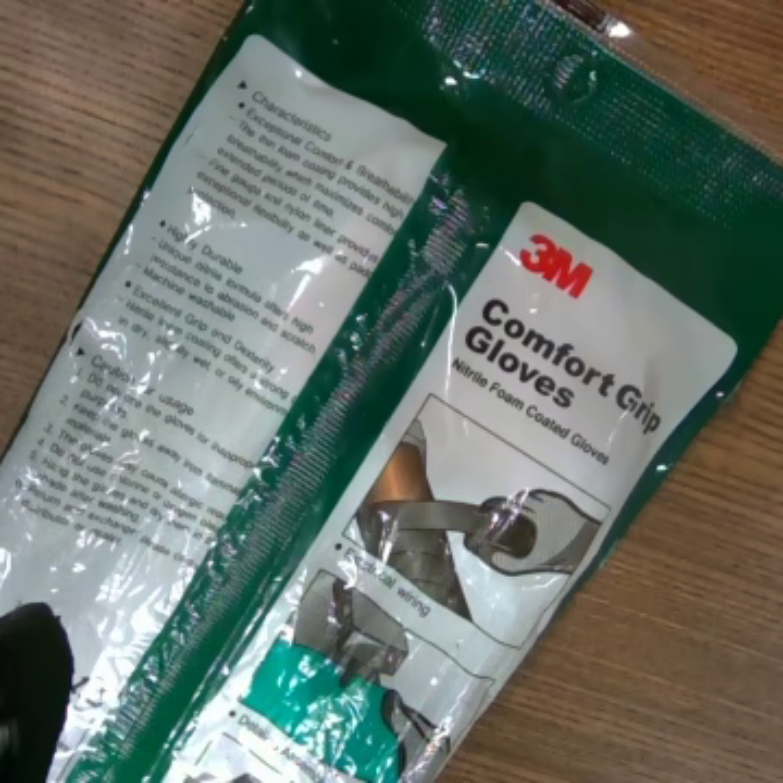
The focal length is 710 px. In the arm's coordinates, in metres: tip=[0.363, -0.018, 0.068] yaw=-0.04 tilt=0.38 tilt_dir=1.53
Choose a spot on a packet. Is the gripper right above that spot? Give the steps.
Packet: pixel (466, 251)
Spot straight below the gripper: (430, 523)
Gap right in the picture ≈ 0.007 m
Gap up in the picture ≈ 0.060 m
Picture right, in the arm's axes = (cos(yaw), sin(yaw)) = (cos(-0.04), sin(-0.04)) = (0.999, -0.040)
Picture up, in the arm's axes = (-sin(yaw), cos(yaw)) = (0.040, 0.999)
Move = gap right · picture right + gap up · picture up = 0.007 · (0.999, -0.040) + 0.060 · (0.040, 0.999) = (0.009, 0.060) m
New position = tip + move = (0.363, -0.018) + (0.009, 0.060) = (0.372, 0.042) m
Distance to move = √(0.009² + 0.060²) = 0.061 m
Lined up (within 0.02 m)? 0.061 ≥ 0.02, so no
